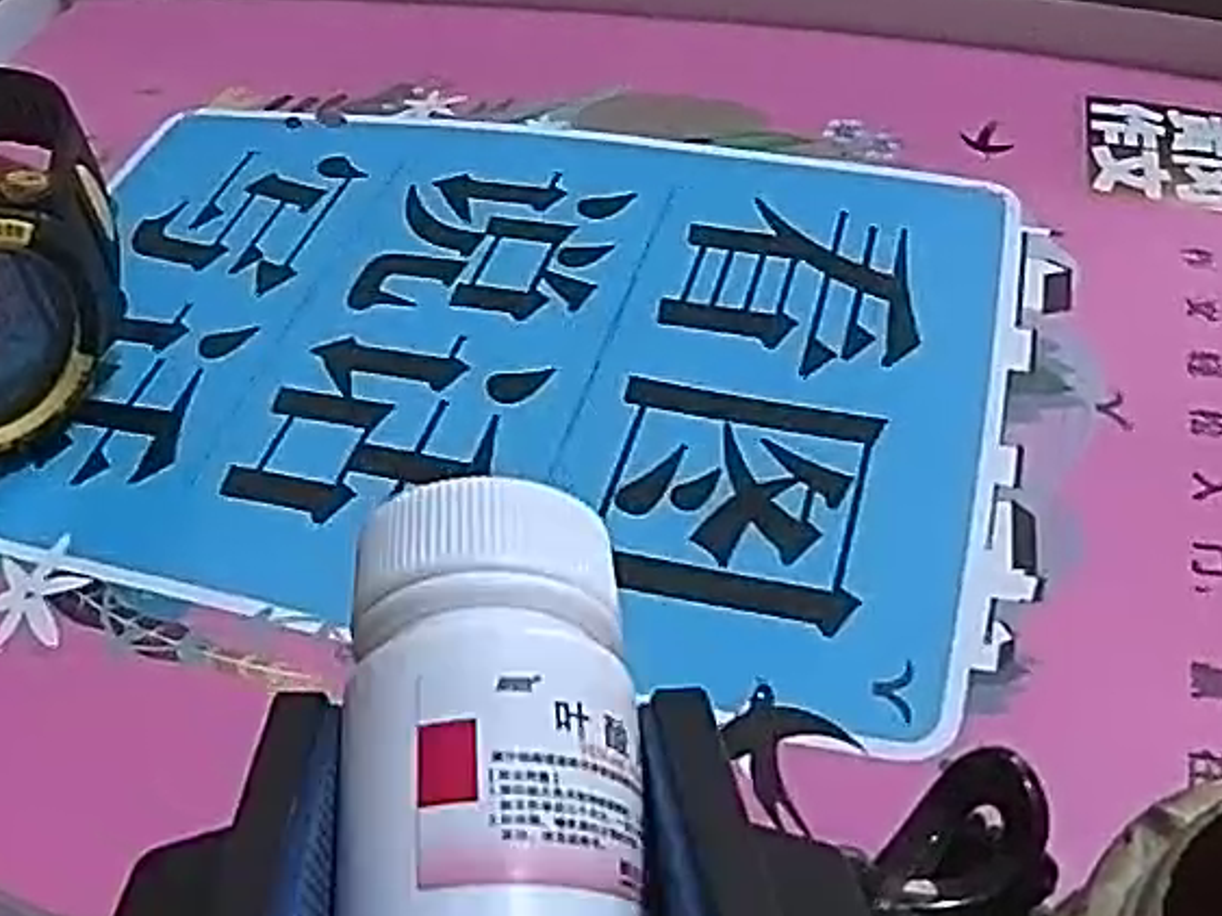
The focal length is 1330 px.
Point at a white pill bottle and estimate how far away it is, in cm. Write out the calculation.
Location: (491, 726)
Edge pixels: (344, 758), (641, 758)
Span in the image = 641 - 344 = 297 px
True span ~ 2.4 cm
Distance from the camera = focal length * true span / span in the image = 1330 * 2.4 / 297 = 10.7 cm
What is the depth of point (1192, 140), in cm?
21.9
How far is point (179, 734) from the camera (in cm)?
15.8
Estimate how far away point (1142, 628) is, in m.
0.149
